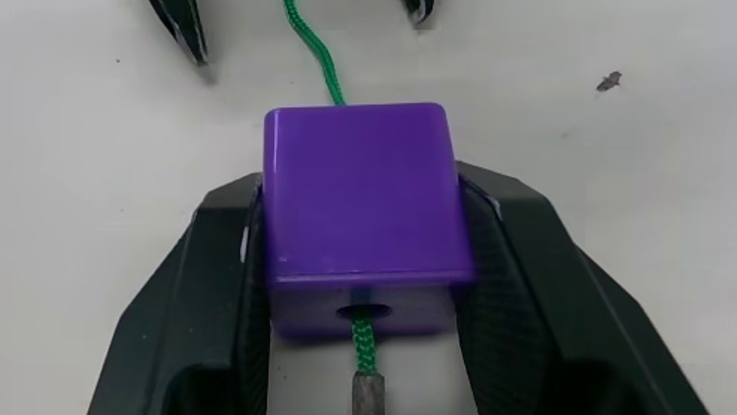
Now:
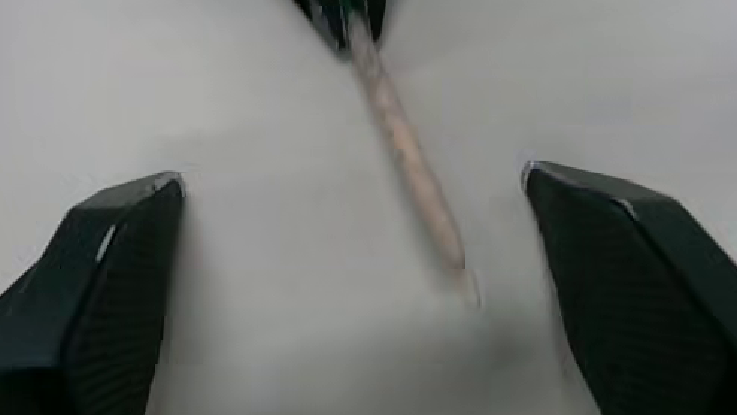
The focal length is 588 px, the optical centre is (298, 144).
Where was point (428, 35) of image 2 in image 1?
hidden
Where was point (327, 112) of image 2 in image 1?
hidden
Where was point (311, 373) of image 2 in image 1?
out of view
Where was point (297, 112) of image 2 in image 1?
hidden
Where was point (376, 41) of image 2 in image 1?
moved
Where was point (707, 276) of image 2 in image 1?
on the gripper
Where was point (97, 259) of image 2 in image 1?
on the gripper
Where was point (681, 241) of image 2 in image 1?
on the gripper
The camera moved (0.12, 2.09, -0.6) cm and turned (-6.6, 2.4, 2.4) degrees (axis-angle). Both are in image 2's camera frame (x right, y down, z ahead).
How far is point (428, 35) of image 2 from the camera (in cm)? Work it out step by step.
Match in image 1: hidden, so can't triangulate
Depth by eye ≈ 11.8 cm
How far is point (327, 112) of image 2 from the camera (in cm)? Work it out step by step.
Match in image 1: hidden, so can't triangulate
Depth by eye ≈ 11.1 cm
